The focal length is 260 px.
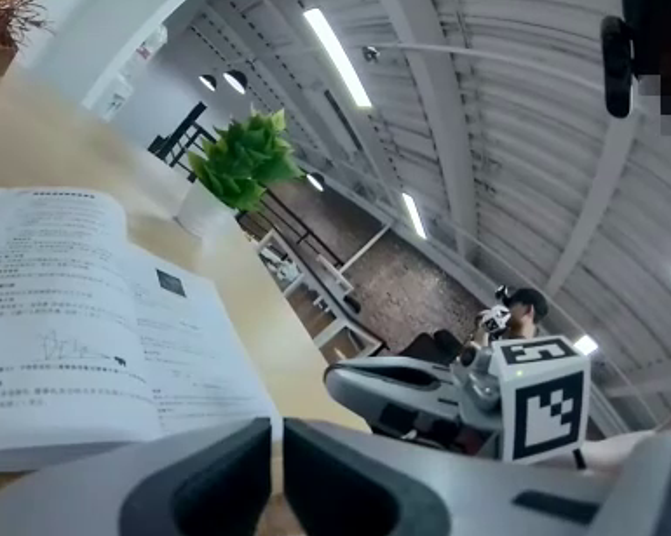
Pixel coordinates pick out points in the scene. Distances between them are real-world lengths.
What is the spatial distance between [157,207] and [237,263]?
0.715ft

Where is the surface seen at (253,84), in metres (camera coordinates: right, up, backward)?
(-1.433, 3.596, -4.416)

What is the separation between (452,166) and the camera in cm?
286.2

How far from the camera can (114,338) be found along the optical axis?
115mm

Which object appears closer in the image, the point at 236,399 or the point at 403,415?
the point at 403,415

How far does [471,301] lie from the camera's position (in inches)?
165.31

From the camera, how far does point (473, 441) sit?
15.2 centimetres

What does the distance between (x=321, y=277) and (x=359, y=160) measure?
3397 millimetres

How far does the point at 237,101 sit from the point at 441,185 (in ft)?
12.818

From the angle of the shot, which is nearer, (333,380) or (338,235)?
(333,380)

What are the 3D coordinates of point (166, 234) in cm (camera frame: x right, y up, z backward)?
(-28.6, 6.4, -39.3)

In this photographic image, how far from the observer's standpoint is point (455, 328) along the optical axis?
13.454ft

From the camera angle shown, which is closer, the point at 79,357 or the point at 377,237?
the point at 79,357

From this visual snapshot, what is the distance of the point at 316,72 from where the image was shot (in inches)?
135.49

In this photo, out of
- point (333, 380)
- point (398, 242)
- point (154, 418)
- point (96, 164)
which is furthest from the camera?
point (398, 242)

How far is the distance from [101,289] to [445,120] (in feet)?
9.780

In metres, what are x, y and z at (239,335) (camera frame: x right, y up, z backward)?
(-0.134, -0.095, -0.346)

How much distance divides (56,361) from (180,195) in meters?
0.667

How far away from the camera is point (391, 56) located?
2495 mm

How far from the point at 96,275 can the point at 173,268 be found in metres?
0.192

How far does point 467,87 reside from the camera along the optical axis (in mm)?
2205

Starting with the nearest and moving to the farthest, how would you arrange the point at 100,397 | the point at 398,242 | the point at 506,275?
the point at 100,397 → the point at 506,275 → the point at 398,242

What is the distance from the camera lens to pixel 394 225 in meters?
4.622
